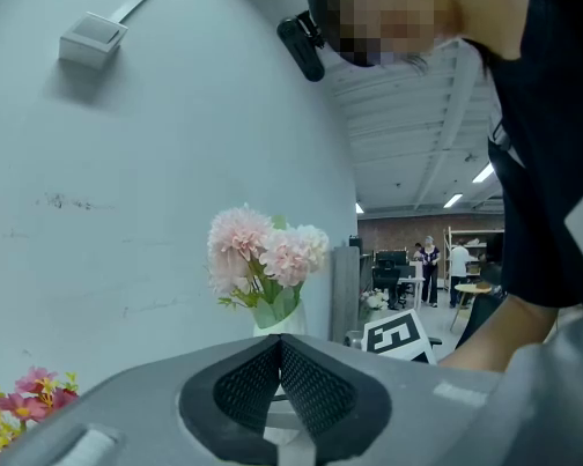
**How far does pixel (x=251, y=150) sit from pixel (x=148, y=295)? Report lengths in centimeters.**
It's about 41.6cm.

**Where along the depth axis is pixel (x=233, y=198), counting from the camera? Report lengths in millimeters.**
Depth: 388mm.

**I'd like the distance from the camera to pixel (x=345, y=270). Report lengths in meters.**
About 0.813m.

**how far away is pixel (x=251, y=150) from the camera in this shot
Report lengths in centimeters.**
Roughly 45.3cm from the viewpoint.

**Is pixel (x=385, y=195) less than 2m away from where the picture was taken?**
no

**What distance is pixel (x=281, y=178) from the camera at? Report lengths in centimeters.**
56.3cm from the camera.

